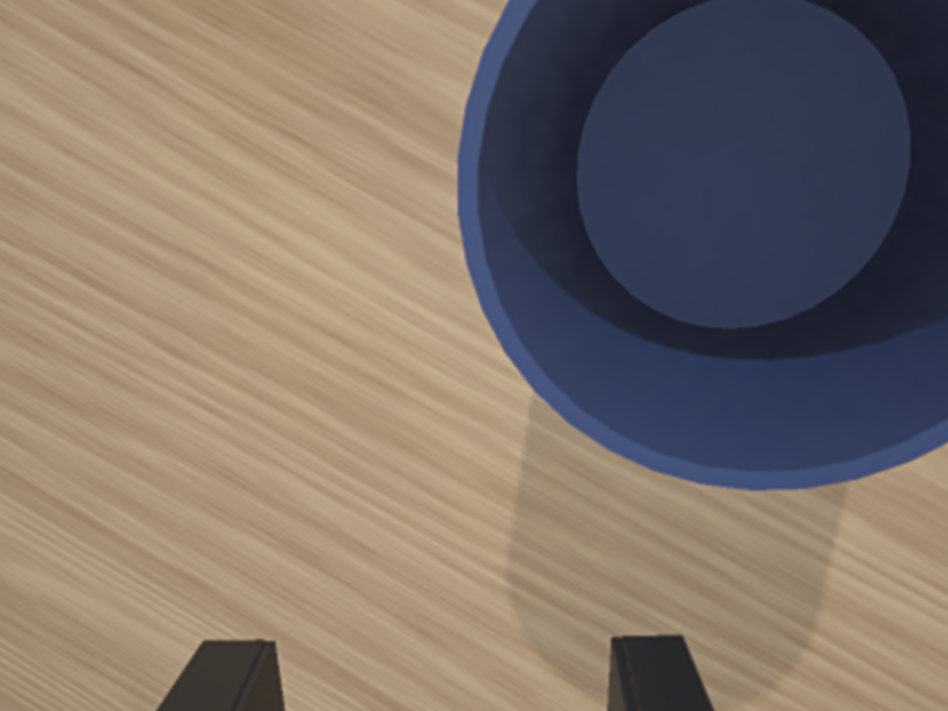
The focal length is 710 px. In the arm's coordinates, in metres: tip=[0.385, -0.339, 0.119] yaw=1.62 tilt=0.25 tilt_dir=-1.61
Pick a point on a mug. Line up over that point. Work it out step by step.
Mug: pixel (780, 205)
Where the gripper would land: (564, 439)
Error right in the picture ≈ 0.051 m
Error up in the picture ≈ 0.067 m
Picture right, in the arm's axes = (cos(yaw), sin(yaw)) = (cos(1.62), sin(1.62)) = (-0.049, 0.999)
Picture up, in the arm's axes = (-sin(yaw), cos(yaw)) = (-0.999, -0.049)
Move = error right × picture right + error up × picture up = 0.051 × (-0.049, 0.999) + 0.067 × (-0.999, -0.049) = (-0.069, 0.048) m
New position = tip + move = (0.385, -0.339) + (-0.069, 0.048) = (0.316, -0.291) m
Distance to move = √((-0.069)² + 0.048²) = 0.084 m
Lined up before moving (within 0.02 m)? 0.084 ≥ 0.02, so no
